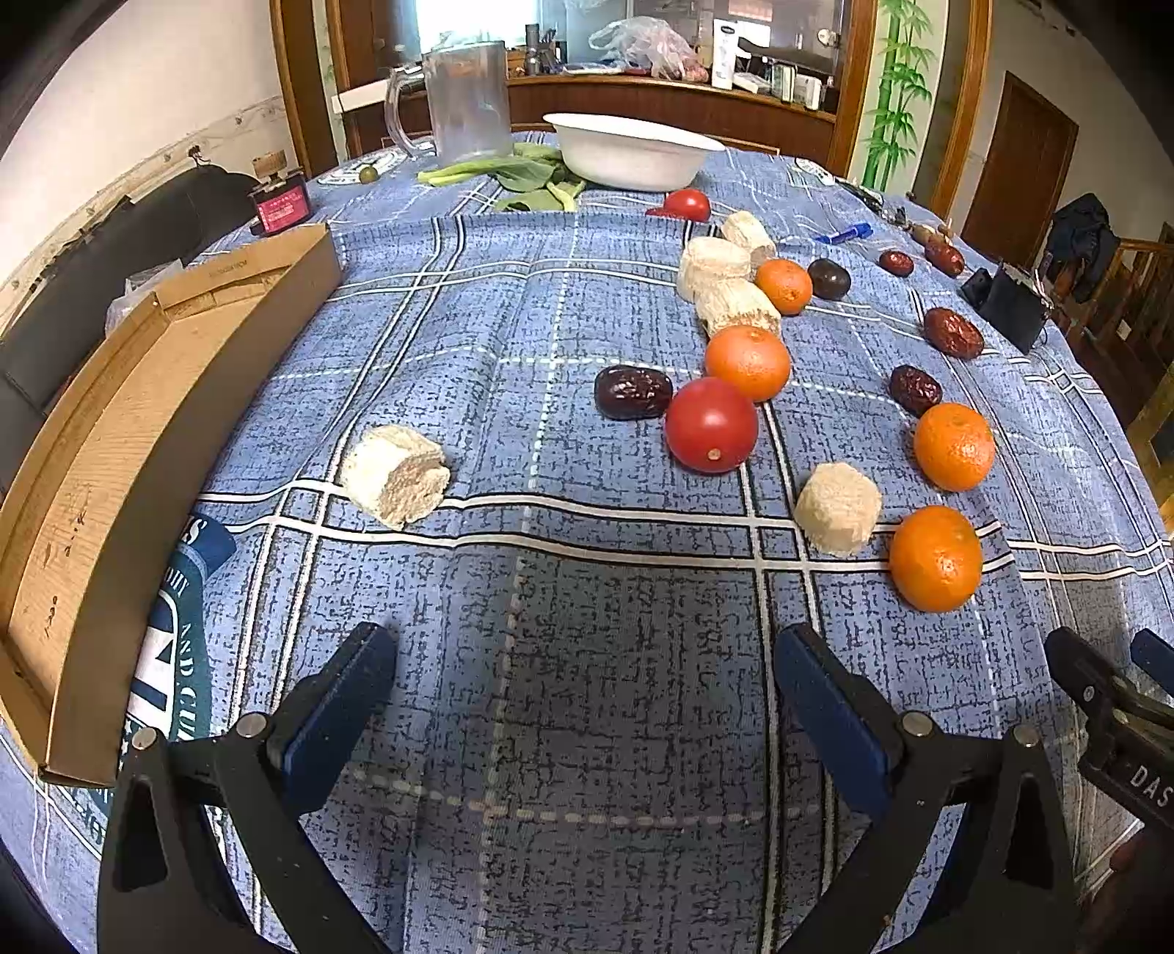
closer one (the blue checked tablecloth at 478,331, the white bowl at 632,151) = blue checked tablecloth
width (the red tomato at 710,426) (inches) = 1
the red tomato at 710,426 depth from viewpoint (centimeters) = 13
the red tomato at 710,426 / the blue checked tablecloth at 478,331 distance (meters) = 0.11
